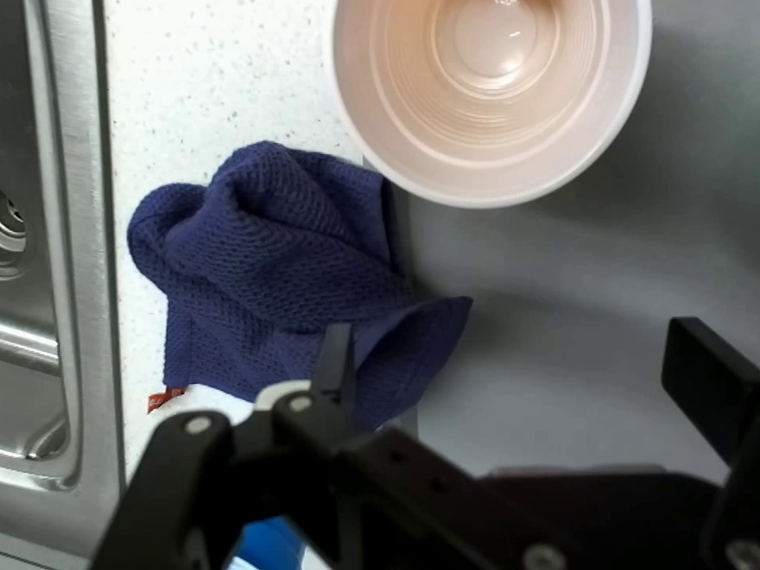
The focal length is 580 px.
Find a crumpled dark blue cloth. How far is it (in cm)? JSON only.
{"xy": [270, 245], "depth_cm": 25.2}
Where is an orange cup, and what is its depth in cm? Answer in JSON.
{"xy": [491, 143], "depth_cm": 22.6}
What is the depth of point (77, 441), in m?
0.46
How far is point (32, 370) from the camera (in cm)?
56.7
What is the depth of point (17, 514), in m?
0.51
